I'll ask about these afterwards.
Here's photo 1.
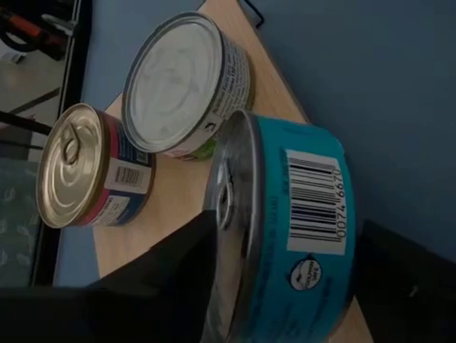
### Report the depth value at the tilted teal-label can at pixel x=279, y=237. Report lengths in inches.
3.0 inches

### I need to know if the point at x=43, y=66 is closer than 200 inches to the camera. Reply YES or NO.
YES

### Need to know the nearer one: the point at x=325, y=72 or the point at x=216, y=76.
the point at x=216, y=76

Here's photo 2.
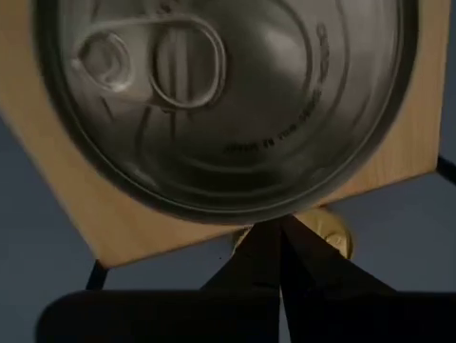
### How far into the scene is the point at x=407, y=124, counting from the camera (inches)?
6.1 inches

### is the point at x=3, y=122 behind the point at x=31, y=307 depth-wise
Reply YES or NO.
NO

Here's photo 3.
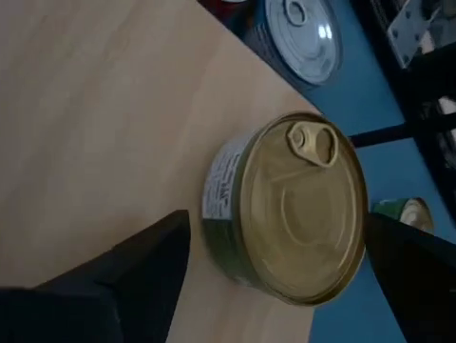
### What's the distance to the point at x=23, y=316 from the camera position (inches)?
1.6 inches

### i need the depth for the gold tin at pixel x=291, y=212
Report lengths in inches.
5.2 inches

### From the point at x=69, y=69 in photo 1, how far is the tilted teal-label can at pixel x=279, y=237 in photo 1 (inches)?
18.0 inches

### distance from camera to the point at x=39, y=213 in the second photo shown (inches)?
8.1 inches

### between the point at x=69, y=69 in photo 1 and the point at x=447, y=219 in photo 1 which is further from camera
the point at x=69, y=69 in photo 1

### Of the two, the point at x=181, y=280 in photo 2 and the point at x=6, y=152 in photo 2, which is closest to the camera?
the point at x=6, y=152 in photo 2

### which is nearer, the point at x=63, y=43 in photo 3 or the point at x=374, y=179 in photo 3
the point at x=63, y=43 in photo 3

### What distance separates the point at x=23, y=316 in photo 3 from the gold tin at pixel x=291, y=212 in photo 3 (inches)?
4.2 inches

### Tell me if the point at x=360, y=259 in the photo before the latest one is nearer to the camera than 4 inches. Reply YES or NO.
NO

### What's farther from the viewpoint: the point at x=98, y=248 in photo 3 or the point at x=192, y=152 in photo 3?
the point at x=192, y=152 in photo 3

